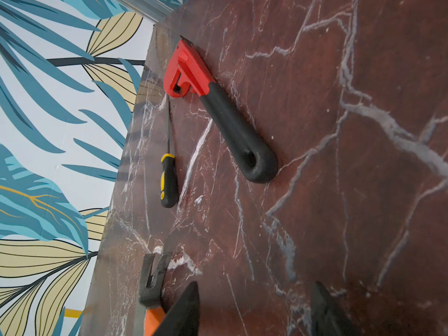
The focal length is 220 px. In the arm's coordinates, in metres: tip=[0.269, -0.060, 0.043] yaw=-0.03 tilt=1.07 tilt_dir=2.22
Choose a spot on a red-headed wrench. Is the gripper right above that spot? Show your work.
Red-headed wrench: at (226, 124)
Going straight down, the gripper lands at: (300, 283)
Gap right in the picture ≈ -0.047 m
Gap up in the picture ≈ 0.097 m
Picture right, in the arm's axes = (cos(yaw), sin(yaw)) = (cos(-0.03), sin(-0.03)) = (1.000, -0.030)
Picture up, in the arm's axes = (-sin(yaw), cos(yaw)) = (0.030, 1.000)
Move = gap right × picture right + gap up × picture up = -0.047 × (1.000, -0.030) + 0.097 × (0.030, 1.000) = (-0.044, 0.098) m
Goal = tip + move = (0.269, -0.060) + (-0.044, 0.098) = (0.225, 0.038) m
Distance to move = √((-0.044)² + 0.098²) = 0.107 m
Lined up (within 0.02 m)? 0.107 ≥ 0.02, so no
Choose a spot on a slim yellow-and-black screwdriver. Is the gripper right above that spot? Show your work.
Slim yellow-and-black screwdriver: at (169, 181)
Going straight down, the gripper lands at: (300, 283)
Gap right in the picture ≈ -0.158 m
Gap up in the picture ≈ 0.075 m
Picture right, in the arm's axes = (cos(yaw), sin(yaw)) = (cos(-0.03), sin(-0.03)) = (1.000, -0.030)
Picture up, in the arm's axes = (-sin(yaw), cos(yaw)) = (0.030, 1.000)
Move = gap right × picture right + gap up × picture up = -0.158 × (1.000, -0.030) + 0.075 × (0.030, 1.000) = (-0.156, 0.080) m
Goal = tip + move = (0.269, -0.060) + (-0.156, 0.080) = (0.113, 0.020) m
Distance to move = √((-0.156)² + 0.080²) = 0.175 m
Lined up (within 0.02 m)? 0.175 ≥ 0.02, so no
